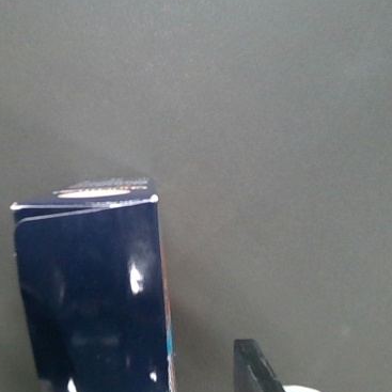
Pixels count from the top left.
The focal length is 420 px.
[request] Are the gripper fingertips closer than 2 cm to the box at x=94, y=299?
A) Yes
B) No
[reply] B
